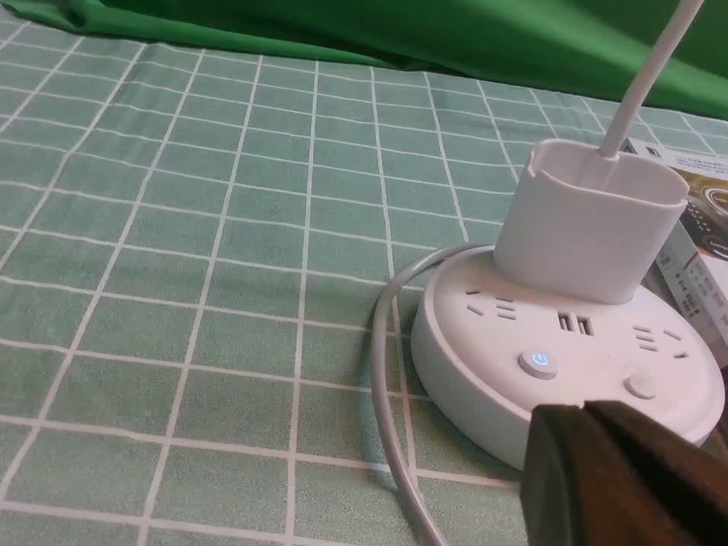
nearer the camera, pixel (536, 475) or the lit button at (537, 363) = pixel (536, 475)
distance from camera to pixel (667, 299) = 39 centimeters
camera proximity pixel (570, 271) vs pixel (477, 490) = pixel (477, 490)
pixel (570, 271)–the lit button at (537, 363) distance = 6 centimeters
d(pixel (477, 490), pixel (70, 437)) = 16 centimeters
estimated depth of pixel (70, 437) = 26 centimeters
camera depth of pixel (196, 199) = 40 centimeters
